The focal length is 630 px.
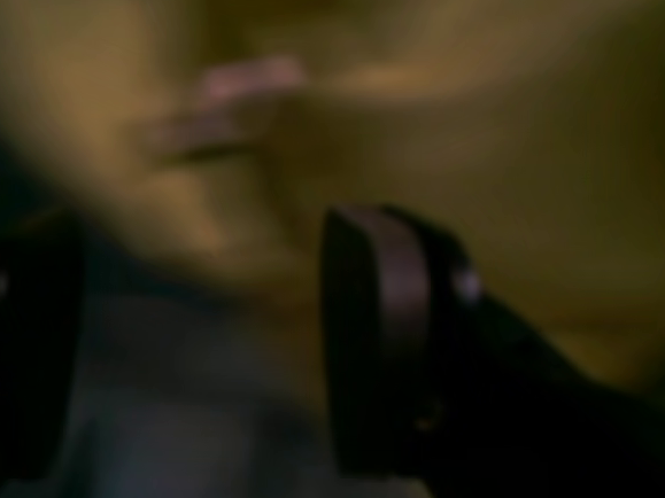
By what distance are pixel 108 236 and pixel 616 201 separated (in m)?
0.13

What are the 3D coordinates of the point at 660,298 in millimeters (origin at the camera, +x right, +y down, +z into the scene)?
(80, 13, 171)

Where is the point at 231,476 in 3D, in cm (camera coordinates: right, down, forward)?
(-2.7, 6.0, 15.8)

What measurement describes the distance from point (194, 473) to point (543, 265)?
103 mm

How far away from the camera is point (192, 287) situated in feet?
0.52

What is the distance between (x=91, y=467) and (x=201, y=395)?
0.04 m

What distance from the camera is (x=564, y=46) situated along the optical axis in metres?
0.17

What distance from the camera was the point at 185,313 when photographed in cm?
15.9

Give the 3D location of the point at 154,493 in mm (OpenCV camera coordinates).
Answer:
(-47, 64, 154)

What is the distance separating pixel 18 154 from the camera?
0.15m

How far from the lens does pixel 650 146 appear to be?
17.4 cm

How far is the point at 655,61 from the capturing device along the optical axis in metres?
0.18

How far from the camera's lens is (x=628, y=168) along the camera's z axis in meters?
0.17

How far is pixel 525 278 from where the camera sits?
16.4cm

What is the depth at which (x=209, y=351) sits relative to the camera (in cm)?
15.9
